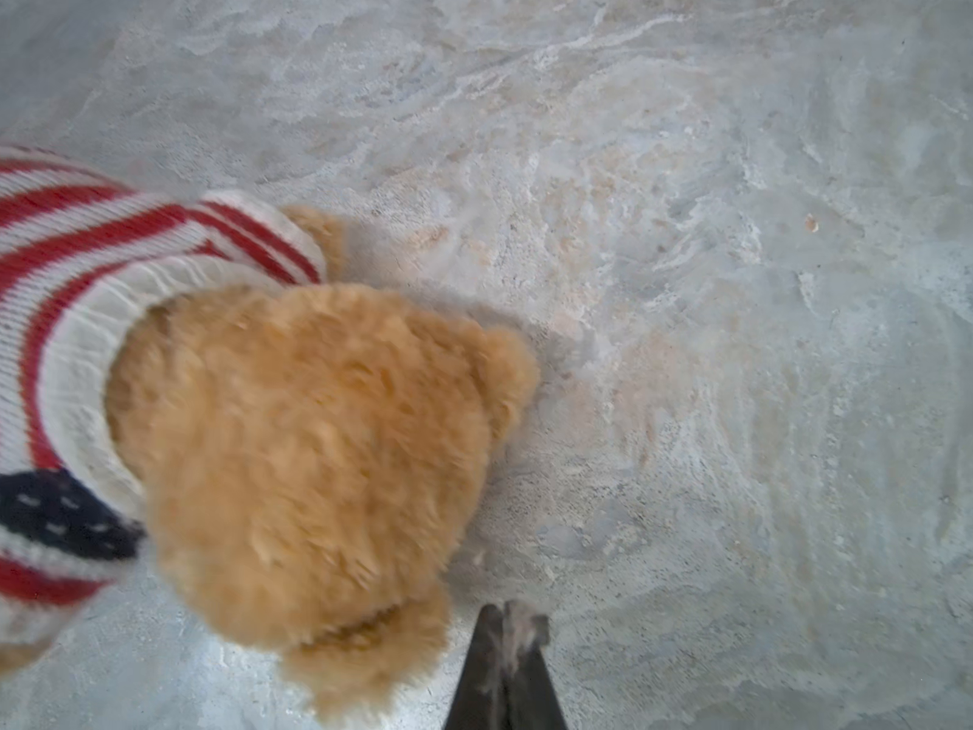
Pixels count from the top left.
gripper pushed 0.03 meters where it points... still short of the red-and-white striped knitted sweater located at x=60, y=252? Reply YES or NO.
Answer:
YES
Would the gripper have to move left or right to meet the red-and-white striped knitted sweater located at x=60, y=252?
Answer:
Left
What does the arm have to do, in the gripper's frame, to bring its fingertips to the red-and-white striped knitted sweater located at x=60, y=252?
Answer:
Left by 0.130 meters / up by 0.067 meters / forward by 0.070 meters
